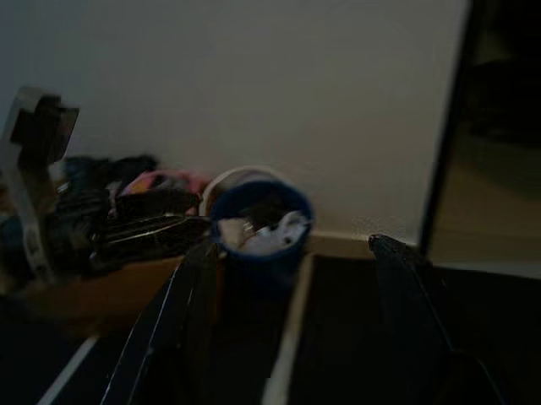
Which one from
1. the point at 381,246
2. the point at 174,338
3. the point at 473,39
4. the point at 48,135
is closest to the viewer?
the point at 174,338

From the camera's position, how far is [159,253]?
0.242 m

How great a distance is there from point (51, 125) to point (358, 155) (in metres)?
0.748

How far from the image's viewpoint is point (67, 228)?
0.234 meters

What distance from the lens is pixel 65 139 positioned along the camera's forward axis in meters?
0.251

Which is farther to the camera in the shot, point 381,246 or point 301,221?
point 301,221

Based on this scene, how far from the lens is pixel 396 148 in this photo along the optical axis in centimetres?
83.7

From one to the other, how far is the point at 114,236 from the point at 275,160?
29.14 inches

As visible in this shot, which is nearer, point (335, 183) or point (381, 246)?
point (381, 246)

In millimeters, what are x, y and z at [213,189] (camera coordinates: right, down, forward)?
(-161, -19, 969)

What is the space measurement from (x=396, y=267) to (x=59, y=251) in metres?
0.228

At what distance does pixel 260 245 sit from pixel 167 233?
65.6 cm

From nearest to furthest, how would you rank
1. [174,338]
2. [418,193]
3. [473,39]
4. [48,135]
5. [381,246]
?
[174,338]
[381,246]
[48,135]
[473,39]
[418,193]

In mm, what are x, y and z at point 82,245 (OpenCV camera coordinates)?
(-126, 33, 229)

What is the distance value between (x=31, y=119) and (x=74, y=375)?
899mm

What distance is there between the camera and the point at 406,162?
2.796 ft

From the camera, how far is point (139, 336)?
0.068 metres

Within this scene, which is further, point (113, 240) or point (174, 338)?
point (113, 240)

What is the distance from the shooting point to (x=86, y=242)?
228 mm

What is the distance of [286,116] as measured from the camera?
33.89 inches

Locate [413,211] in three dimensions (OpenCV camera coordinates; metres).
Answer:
(0.391, 0.041, 0.933)

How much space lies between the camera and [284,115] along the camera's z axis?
2.820 feet
